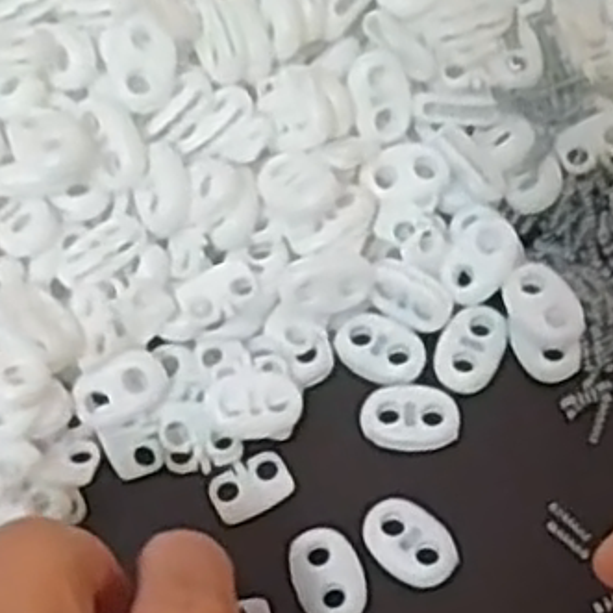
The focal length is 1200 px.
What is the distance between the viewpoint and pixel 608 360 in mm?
279

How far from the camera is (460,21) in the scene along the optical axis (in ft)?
0.98

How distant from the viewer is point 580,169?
0.962ft

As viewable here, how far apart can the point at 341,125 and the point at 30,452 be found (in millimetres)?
104

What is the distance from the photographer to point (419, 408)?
0.905 feet

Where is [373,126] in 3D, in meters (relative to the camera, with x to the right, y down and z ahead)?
(0.016, -0.043, 0.295)

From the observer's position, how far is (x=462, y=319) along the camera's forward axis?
285mm

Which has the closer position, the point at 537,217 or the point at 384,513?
the point at 384,513

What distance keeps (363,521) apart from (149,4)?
0.13m

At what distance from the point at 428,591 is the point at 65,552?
0.289 feet

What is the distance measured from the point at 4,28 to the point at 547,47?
0.426 feet

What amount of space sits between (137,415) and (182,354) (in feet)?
0.06

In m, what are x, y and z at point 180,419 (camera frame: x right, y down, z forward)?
(-0.029, 0.026, 0.276)

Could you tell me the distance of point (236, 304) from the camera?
277mm

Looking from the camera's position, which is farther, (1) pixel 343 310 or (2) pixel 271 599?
(1) pixel 343 310

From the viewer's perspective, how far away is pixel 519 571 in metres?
0.26

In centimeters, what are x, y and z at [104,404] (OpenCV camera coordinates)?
(-4.6, 2.3, 27.7)

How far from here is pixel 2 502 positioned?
270 millimetres

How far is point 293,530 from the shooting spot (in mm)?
268

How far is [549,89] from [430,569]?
12.3 centimetres
